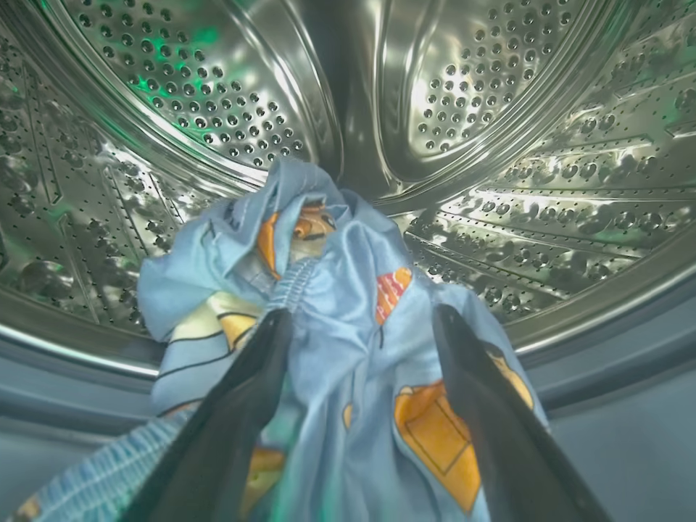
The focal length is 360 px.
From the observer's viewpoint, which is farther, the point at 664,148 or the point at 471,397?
the point at 664,148

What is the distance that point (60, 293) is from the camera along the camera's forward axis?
0.242 meters

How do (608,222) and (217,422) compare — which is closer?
(217,422)

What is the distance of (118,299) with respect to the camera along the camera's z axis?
0.265 meters

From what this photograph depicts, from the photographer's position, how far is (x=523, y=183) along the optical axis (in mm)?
338

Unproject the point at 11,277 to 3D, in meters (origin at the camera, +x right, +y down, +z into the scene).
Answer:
(-0.207, 0.010, 0.224)

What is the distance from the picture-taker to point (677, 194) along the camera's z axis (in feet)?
0.696

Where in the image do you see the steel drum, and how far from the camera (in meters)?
(488, 109), 0.359 meters

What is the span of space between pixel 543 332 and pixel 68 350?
19.6cm

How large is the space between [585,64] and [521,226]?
165mm

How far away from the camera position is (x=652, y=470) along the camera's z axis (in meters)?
0.102

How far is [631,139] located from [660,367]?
22.2 cm

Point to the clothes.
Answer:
(330, 240)

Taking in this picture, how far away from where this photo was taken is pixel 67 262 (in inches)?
10.02

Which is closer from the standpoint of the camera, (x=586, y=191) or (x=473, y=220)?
(x=586, y=191)

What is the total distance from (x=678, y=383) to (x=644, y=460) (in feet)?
0.089

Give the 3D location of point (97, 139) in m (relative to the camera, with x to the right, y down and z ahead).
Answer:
(-0.225, -0.109, 0.326)

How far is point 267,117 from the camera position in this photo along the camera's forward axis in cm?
36.7

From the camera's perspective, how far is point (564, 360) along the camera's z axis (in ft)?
0.458
